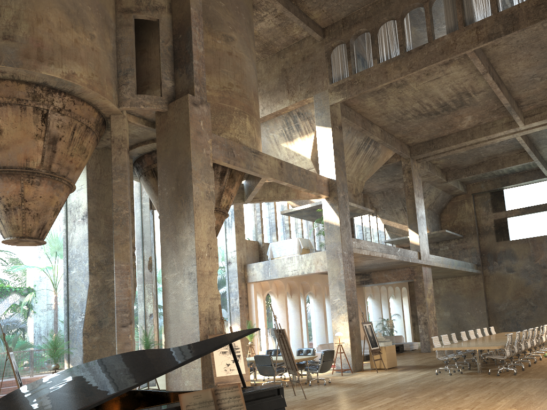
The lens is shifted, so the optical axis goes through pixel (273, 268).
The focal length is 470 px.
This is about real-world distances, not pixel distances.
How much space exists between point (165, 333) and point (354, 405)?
4053 mm

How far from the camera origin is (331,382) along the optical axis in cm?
1265

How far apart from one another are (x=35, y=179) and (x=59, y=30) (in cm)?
279

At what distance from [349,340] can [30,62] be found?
1100 cm

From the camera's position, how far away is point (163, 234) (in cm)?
993

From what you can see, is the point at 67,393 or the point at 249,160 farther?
the point at 249,160

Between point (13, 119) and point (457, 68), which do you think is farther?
point (457, 68)

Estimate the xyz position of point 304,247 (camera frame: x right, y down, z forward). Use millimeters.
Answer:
(1158, -772, 17695)

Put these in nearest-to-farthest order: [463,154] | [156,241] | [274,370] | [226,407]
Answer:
1. [226,407]
2. [274,370]
3. [463,154]
4. [156,241]

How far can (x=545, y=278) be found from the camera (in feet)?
85.8

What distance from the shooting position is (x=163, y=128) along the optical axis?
10.1 m

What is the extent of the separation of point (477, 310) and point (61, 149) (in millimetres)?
25307

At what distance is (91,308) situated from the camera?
11.4m

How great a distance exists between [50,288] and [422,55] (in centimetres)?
3972

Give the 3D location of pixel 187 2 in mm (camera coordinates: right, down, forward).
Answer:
(-1862, -5733, 10131)

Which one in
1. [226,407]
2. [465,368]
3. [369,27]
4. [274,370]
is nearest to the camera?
[226,407]

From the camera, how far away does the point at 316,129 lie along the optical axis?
628 inches

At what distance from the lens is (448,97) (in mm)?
16973

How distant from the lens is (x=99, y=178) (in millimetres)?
11802

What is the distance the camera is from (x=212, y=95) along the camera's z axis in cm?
1199

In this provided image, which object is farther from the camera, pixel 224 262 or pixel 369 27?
pixel 224 262

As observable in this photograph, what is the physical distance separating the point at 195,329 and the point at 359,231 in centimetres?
1862

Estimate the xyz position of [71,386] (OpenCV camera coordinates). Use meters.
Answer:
(-1.04, 0.61, 2.42)
